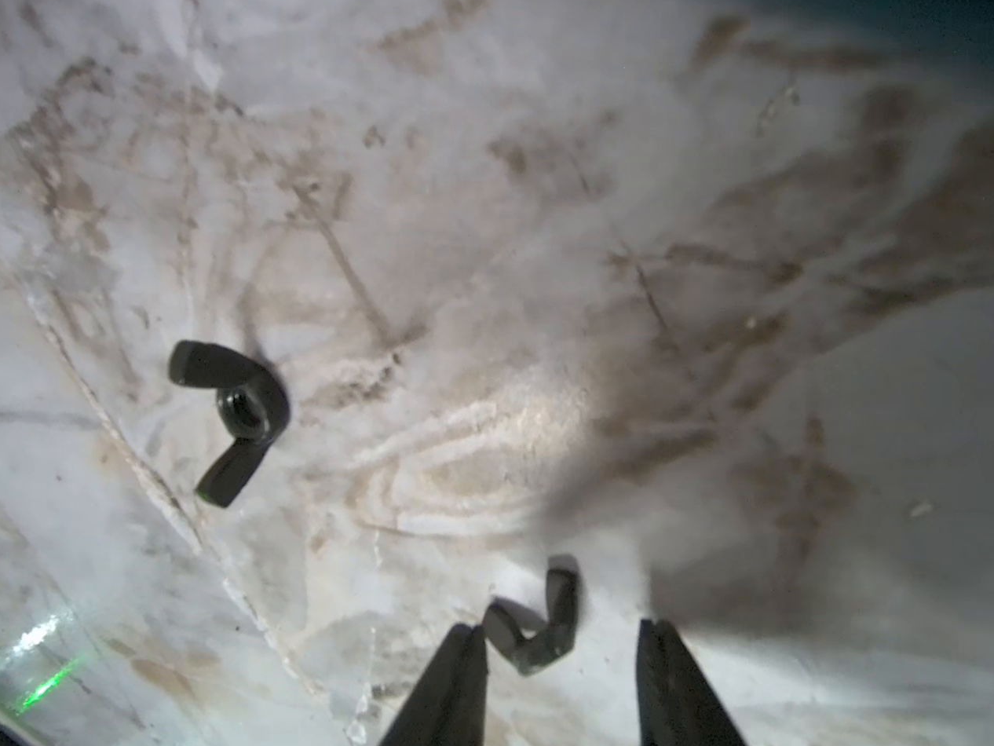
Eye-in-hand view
the wing nut at pixel (539,634) left-right offset - 0.006 m left
